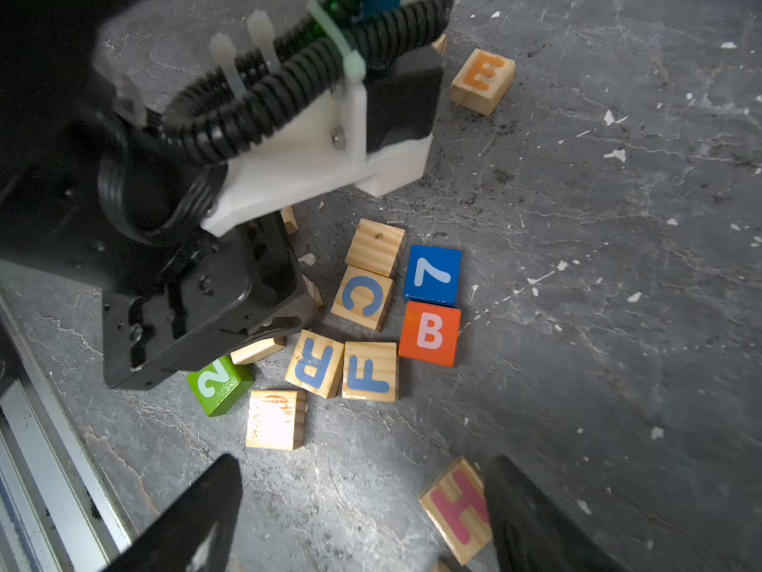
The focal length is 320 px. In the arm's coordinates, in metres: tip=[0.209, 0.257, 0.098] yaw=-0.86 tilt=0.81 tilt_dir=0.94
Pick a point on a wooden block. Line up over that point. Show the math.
Wooden block: pixel (484, 80)
Spot straight below the gripper: (405, 437)
Offset right in the image ~ 0.059 m
Offset up in the image ~ 0.202 m
Image right, in the arm's axes = (cos(yaw), sin(yaw)) = (cos(-0.86), sin(-0.86)) = (0.652, -0.758)
Image up, in the arm's axes = (-sin(yaw), cos(yaw)) = (0.758, 0.652)
Move = offset right * image right + offset up * image up = 0.059 * (0.652, -0.758) + 0.202 * (0.758, 0.652) = (0.192, 0.087) m
Goal = tip + move = (0.209, 0.257) + (0.192, 0.087) = (0.401, 0.344) m
Distance to move = sqrt(0.192**2 + 0.087**2) = 0.211 m
Already lined up (within 0.02 m)? 0.211 >= 0.02, so no
